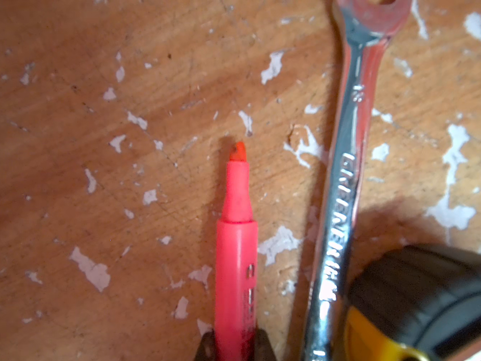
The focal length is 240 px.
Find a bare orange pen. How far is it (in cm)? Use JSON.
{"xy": [237, 227], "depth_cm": 8.0}
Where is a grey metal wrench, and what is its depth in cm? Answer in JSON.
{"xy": [368, 21], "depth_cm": 8.2}
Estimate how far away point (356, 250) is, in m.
0.09
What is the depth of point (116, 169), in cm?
9.4
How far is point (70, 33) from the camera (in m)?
0.09
